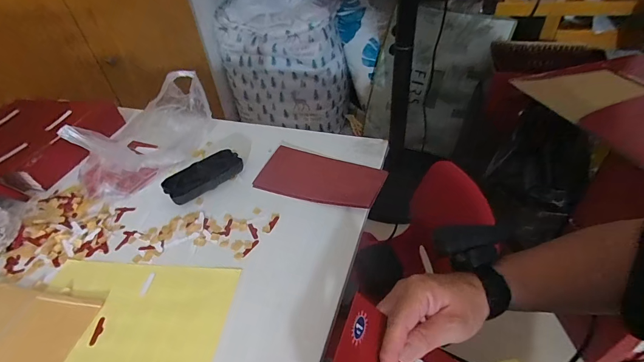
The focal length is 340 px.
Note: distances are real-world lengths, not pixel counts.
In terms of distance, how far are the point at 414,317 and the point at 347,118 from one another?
129.1 cm

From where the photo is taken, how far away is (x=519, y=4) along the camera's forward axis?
101.9cm

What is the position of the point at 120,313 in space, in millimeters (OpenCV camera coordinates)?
(-214, 140, 359)

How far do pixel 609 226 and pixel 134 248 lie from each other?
53.6 centimetres

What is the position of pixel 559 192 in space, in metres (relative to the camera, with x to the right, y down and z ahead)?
(0.557, 0.026, 0.794)

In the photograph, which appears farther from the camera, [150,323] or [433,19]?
[433,19]

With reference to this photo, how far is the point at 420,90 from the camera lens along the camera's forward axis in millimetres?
1152

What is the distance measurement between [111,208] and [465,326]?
0.464 metres

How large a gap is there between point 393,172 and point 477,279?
0.972m

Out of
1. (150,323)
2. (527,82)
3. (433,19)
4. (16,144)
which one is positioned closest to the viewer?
(150,323)

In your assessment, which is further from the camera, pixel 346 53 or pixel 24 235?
pixel 346 53

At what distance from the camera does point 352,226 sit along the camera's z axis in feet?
1.370

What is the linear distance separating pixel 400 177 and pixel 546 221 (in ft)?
1.756

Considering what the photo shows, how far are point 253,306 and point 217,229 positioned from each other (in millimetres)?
126

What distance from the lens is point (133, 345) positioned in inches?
13.11

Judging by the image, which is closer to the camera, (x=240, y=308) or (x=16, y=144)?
(x=240, y=308)

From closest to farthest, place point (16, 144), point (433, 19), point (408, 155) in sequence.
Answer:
point (16, 144)
point (433, 19)
point (408, 155)

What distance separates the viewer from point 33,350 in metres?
0.338

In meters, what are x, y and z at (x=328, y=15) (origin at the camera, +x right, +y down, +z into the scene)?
(0.025, -0.589, 1.203)

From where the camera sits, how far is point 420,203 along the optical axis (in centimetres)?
67.0

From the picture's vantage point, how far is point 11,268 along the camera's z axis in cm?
41.1

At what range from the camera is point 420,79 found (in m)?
1.148

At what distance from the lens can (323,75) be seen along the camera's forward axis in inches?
52.94
